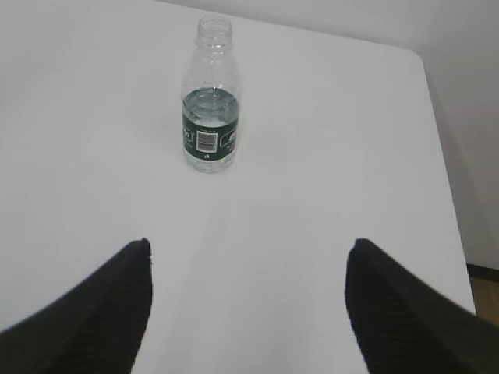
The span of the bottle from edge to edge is 0.057 m.
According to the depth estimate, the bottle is 0.353 m from the camera.
